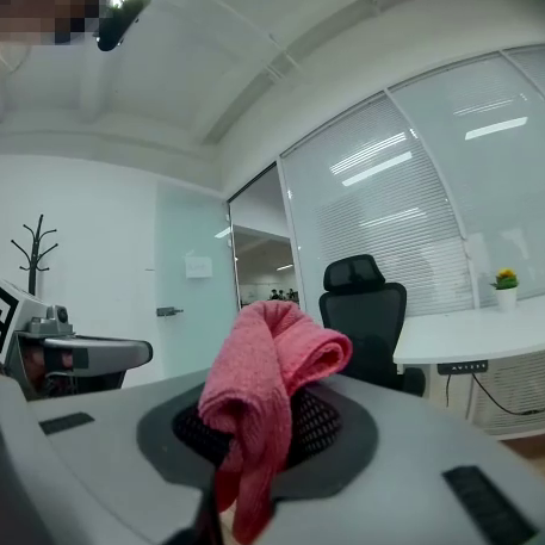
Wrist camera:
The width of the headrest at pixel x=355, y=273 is 20.8 cm.
